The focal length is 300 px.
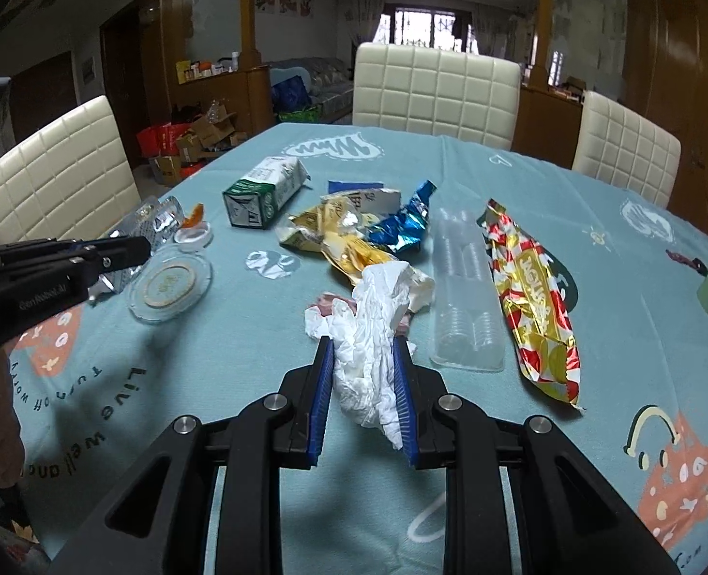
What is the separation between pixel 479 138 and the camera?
23.07 inches

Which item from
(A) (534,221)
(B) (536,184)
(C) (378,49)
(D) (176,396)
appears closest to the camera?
(D) (176,396)

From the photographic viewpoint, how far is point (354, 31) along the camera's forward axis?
13.126 feet

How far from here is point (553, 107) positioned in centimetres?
127.1

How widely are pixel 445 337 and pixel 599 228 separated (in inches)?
13.05

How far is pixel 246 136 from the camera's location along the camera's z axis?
2010mm

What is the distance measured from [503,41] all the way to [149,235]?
18.918ft

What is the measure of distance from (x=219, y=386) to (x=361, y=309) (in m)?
0.108

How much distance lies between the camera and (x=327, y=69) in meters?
3.814

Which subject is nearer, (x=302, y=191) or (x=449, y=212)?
(x=449, y=212)

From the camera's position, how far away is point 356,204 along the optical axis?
29.3cm

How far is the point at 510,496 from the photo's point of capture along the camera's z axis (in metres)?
0.110

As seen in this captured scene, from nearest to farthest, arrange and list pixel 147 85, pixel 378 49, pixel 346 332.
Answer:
pixel 346 332 → pixel 378 49 → pixel 147 85

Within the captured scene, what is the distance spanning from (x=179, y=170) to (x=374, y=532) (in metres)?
2.614

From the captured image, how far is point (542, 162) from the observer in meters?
0.468

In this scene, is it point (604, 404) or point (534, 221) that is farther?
point (534, 221)

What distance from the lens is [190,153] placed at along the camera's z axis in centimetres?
193.0

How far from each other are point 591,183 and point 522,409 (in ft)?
1.741

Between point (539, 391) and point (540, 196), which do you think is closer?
point (539, 391)

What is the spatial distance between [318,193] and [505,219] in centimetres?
21.0

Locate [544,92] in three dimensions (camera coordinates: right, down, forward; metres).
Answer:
(1.151, -1.179, 1.244)

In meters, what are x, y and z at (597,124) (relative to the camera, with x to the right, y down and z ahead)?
(0.600, -0.398, 0.466)

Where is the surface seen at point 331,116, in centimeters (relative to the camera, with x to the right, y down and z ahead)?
(-27.3, -195.1, 302.1)
